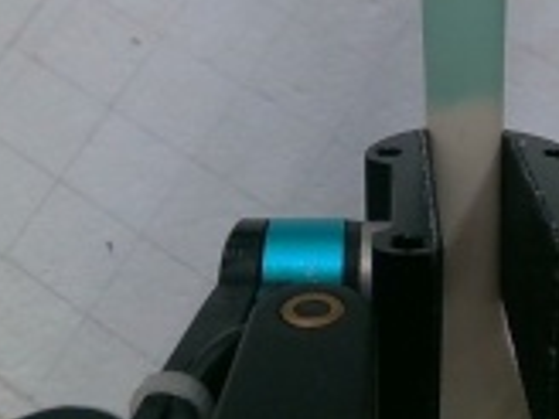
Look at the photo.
* **the handle at <465, 8> distance to camera:** 9 cm.
* **pixel <363, 52> distance to camera:** 16 cm.
* **pixel <345, 315> distance to camera:** 7 cm.
